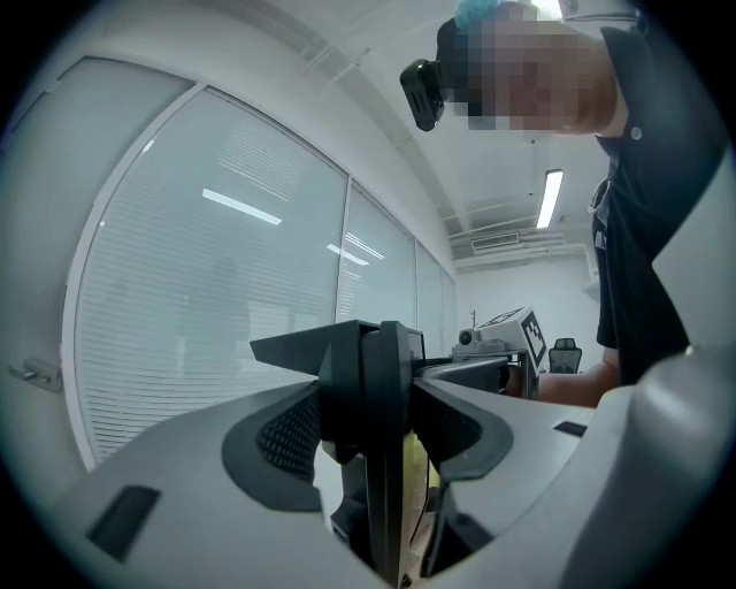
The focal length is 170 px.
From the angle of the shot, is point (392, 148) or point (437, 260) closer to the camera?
point (392, 148)

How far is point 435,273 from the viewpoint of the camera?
205.4 cm

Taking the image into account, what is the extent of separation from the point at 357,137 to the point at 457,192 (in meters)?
1.590

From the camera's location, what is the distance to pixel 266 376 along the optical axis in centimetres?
62.6

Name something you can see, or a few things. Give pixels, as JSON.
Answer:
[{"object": "telephone", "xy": [380, 391]}]

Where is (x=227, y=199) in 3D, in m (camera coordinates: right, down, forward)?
(-0.567, -0.389, 0.530)

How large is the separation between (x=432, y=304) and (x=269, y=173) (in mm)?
1874

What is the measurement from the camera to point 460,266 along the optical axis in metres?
2.762

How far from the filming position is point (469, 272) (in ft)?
9.038

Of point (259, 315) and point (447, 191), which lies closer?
point (259, 315)

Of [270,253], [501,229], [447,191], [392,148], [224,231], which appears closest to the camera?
[224,231]

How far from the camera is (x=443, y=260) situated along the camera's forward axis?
2.312 metres

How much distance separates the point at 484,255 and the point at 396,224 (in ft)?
6.702

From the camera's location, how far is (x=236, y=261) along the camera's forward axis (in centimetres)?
57.4

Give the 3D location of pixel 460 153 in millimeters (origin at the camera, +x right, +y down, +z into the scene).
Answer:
(1039, -1609, 1492)

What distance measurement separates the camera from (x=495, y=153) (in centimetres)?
134.6

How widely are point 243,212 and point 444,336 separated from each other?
2.375 m

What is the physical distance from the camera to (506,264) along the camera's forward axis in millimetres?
2463
